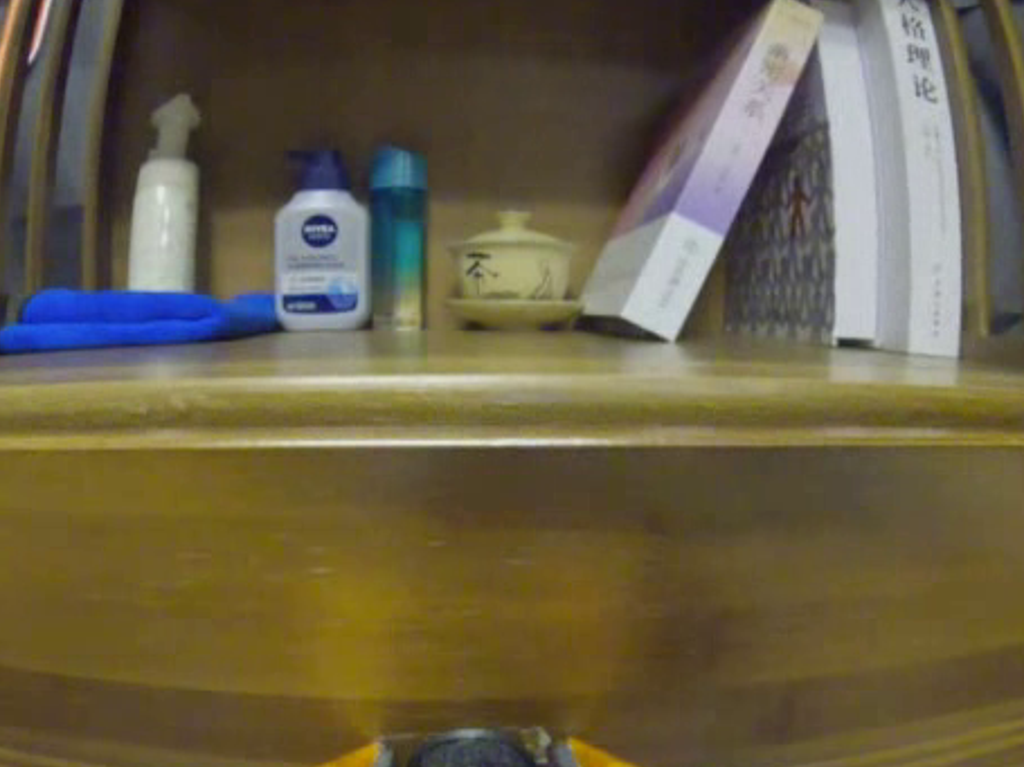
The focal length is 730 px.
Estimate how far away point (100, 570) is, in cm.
13.4
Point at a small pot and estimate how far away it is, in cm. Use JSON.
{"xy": [509, 262], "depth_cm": 40.6}
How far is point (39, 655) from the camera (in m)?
0.137
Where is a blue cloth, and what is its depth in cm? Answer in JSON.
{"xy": [77, 318], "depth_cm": 33.4}
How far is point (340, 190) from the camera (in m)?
0.429
